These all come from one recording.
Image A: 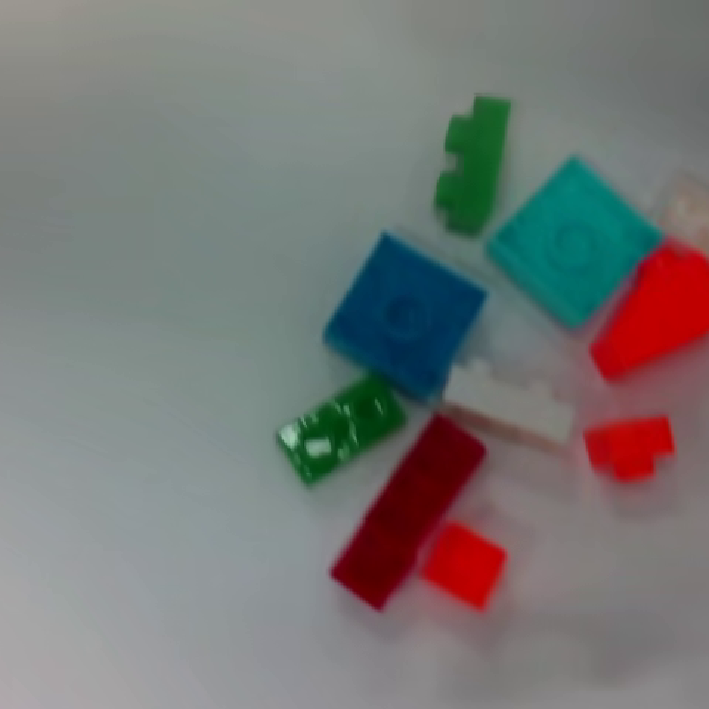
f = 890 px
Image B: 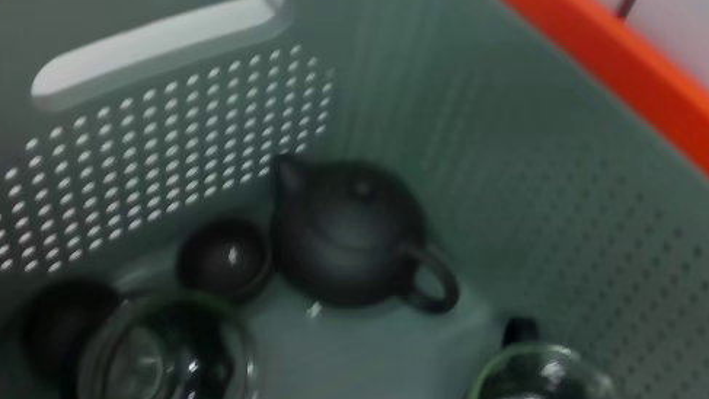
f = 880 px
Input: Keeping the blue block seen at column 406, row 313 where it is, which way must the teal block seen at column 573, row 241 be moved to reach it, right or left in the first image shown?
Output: left
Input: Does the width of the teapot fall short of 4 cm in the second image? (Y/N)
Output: N
